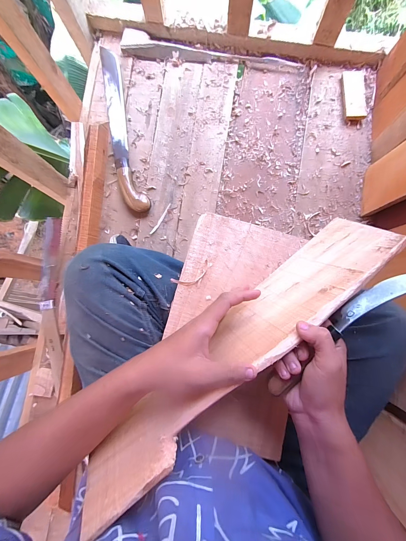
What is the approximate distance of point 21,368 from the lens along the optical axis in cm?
55.9

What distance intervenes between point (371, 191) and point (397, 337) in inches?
13.39

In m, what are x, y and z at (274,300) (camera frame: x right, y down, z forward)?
(0.094, 0.040, 0.329)

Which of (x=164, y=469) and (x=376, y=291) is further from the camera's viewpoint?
(x=376, y=291)

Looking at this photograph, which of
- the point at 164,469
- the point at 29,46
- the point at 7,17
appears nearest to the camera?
the point at 164,469

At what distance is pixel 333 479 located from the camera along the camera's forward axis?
0.26 m

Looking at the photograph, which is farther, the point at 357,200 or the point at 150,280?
the point at 357,200

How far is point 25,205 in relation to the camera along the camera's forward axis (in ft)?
3.15

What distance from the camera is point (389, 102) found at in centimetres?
53.8

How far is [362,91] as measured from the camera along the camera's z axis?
0.58m

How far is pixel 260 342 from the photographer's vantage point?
0.28 meters

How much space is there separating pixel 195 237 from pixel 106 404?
0.25m

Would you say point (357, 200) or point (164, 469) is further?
point (357, 200)

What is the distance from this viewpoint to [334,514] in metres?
0.27

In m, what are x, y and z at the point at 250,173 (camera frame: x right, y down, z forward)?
(0.116, -0.234, 0.604)

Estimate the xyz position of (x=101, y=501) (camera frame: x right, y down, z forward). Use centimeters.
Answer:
(-9.7, 22.1, 23.9)

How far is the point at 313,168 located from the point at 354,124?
14.5 cm

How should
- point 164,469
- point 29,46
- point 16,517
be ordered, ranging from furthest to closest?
point 29,46 > point 16,517 > point 164,469

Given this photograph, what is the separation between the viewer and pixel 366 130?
0.60 metres

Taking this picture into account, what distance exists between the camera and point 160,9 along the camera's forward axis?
0.58 m

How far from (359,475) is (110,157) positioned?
715mm

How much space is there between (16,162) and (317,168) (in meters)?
0.63

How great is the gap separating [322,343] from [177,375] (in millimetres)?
146
